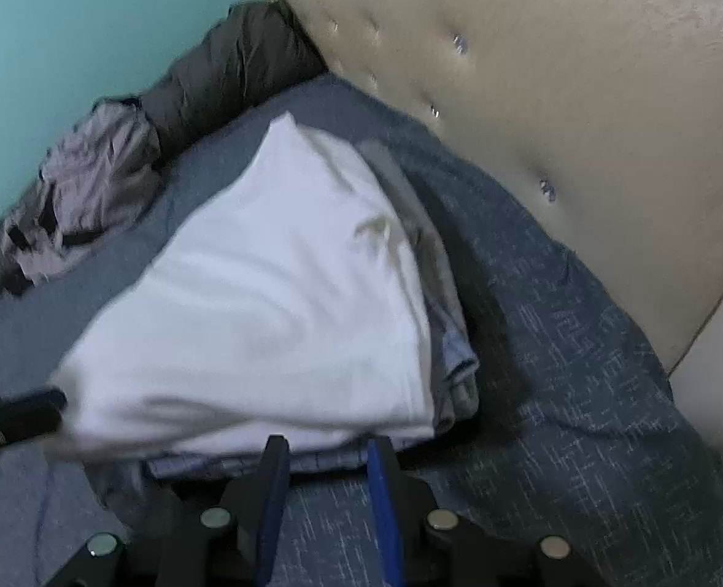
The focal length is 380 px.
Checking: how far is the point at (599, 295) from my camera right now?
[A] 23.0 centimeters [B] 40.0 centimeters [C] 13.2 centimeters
A

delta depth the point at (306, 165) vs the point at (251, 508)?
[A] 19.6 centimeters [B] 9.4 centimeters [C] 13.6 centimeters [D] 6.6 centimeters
A

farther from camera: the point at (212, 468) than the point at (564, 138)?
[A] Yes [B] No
B

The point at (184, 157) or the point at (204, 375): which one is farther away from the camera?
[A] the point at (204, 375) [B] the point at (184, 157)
B

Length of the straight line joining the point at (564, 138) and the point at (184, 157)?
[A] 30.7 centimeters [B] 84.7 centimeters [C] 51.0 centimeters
B

